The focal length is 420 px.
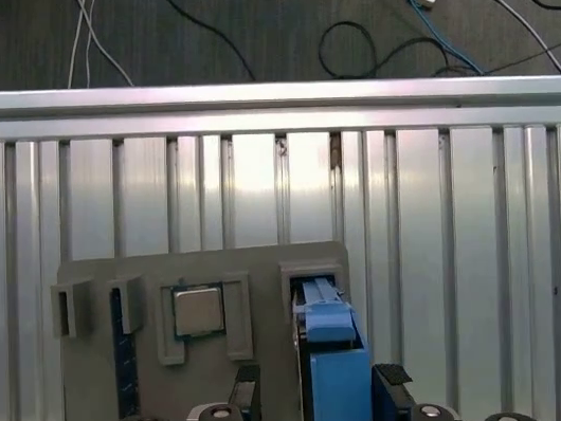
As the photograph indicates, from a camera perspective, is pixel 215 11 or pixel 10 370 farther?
pixel 215 11

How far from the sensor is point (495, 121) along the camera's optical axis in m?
0.30

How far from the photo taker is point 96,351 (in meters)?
0.30

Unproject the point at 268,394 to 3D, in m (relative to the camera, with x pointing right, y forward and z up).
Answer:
(-0.008, 0.291, -0.129)

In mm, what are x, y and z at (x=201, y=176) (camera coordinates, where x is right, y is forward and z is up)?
(-58, 311, 25)

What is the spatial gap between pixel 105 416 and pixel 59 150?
0.640ft

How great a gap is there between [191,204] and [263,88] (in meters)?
0.10

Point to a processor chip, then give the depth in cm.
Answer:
[198,311], 28.6 cm

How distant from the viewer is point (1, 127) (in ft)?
1.03

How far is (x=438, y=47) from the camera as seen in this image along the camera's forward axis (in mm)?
1159

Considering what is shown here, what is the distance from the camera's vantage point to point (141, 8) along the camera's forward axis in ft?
3.88

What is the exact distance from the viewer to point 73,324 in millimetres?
276

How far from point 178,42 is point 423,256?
1075 mm

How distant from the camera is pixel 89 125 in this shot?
313 mm

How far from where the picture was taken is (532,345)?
0.30 meters

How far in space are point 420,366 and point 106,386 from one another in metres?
0.23

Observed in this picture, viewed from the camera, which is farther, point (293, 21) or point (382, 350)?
point (293, 21)
